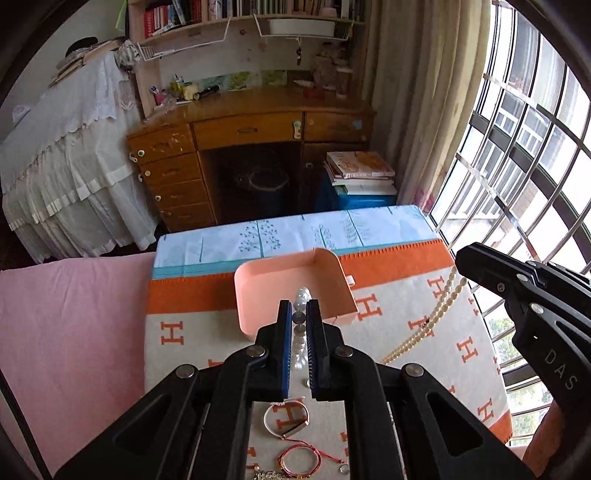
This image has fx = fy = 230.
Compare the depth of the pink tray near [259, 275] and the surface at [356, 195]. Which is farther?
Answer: The surface at [356, 195]
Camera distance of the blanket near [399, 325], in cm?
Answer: 35.6 cm
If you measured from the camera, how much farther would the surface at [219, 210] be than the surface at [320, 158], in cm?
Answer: 28.6 cm
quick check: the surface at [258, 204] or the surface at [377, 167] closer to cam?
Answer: The surface at [377, 167]
